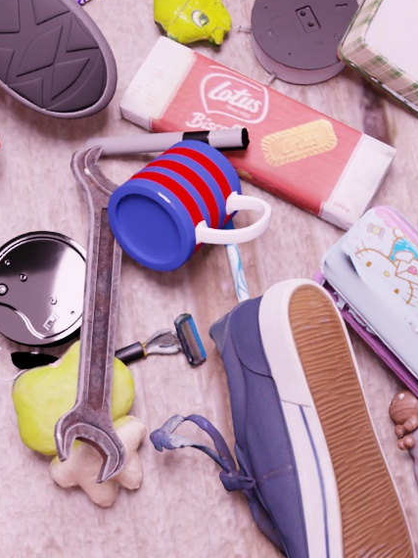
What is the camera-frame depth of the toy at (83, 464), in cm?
65.8
